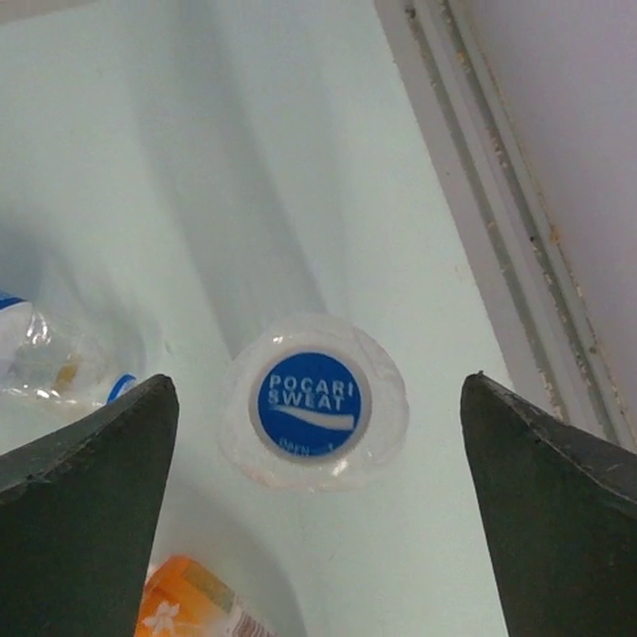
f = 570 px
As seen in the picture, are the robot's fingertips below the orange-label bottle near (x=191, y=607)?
no

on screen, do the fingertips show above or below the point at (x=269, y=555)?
above

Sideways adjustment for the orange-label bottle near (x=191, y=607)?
left 5.8 cm

